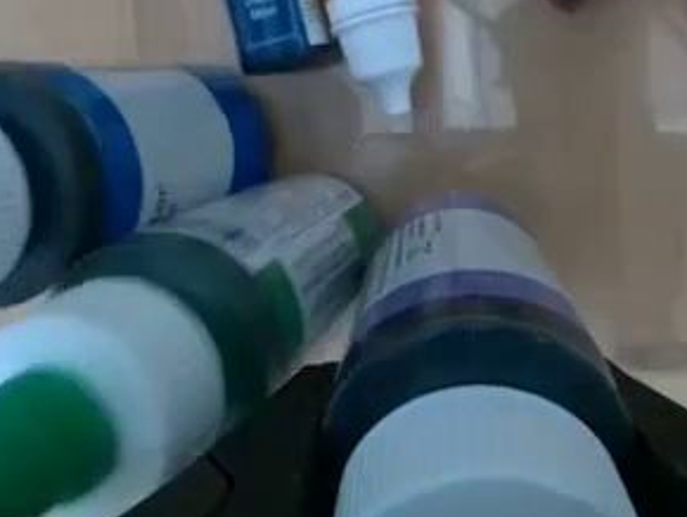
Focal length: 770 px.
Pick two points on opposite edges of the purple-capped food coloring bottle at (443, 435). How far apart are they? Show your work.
Physical size: about 3.1 cm
Endpoints: (325, 435), (631, 435)
Apparent size = 631 - 325 = 306 px
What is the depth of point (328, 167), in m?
0.169
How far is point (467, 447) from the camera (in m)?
0.066
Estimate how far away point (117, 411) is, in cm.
8.6
